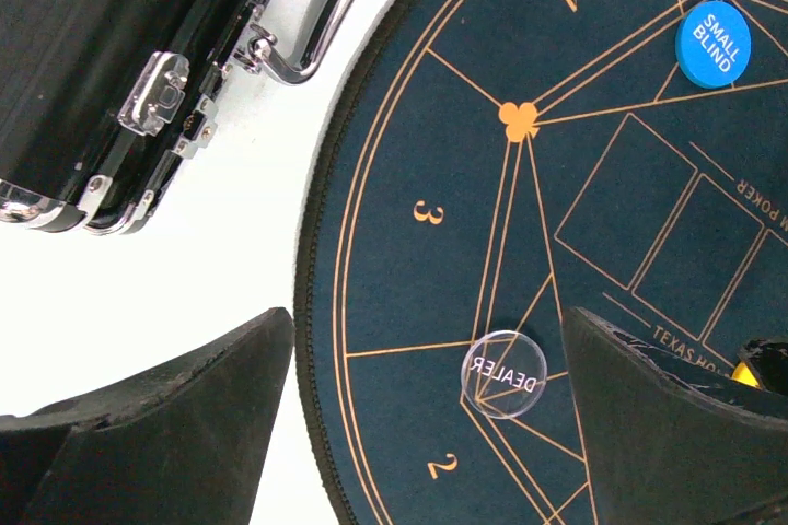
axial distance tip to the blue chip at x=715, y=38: 0.20m
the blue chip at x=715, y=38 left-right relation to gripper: right
